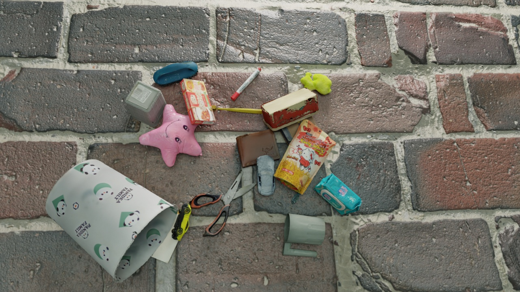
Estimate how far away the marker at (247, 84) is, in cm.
121.8
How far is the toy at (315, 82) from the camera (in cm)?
123.7
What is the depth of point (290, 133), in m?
1.167
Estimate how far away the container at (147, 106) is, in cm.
111.2
